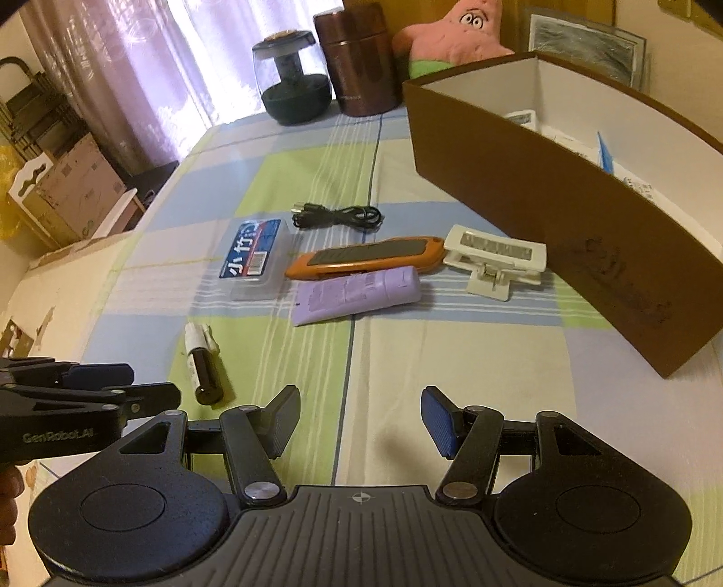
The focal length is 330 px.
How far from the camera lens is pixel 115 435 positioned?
0.109 metres

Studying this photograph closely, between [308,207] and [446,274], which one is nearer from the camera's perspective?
[446,274]

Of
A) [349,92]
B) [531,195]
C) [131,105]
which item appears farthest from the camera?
[131,105]

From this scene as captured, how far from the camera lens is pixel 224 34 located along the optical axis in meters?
1.009

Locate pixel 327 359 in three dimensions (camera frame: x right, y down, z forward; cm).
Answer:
(-2.5, 3.7, 26.3)

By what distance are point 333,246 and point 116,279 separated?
0.321 metres

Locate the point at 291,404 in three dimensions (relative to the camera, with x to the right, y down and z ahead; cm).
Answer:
(-2.4, 3.4, 11.8)

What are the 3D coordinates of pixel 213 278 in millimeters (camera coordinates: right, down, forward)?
(-158, -36, 340)

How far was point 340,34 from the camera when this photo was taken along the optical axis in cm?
37.6

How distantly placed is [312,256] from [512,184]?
19.0cm

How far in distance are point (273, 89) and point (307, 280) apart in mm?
403

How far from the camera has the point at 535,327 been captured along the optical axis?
23.9 cm

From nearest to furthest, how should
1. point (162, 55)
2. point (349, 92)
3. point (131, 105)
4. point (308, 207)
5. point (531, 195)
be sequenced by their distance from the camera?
point (531, 195) < point (308, 207) < point (349, 92) < point (162, 55) < point (131, 105)

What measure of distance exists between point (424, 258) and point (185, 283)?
0.261m

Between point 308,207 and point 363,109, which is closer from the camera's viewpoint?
point 308,207

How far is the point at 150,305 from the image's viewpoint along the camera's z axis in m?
0.340

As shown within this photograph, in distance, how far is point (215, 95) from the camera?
1.258m

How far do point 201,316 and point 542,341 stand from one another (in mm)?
310

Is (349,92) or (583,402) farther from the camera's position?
(349,92)

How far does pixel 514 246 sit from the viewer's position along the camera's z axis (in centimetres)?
25.3

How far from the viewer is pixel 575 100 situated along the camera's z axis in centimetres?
31.7

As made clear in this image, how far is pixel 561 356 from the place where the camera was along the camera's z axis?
22.2 centimetres

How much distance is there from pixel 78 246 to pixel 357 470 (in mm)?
1549
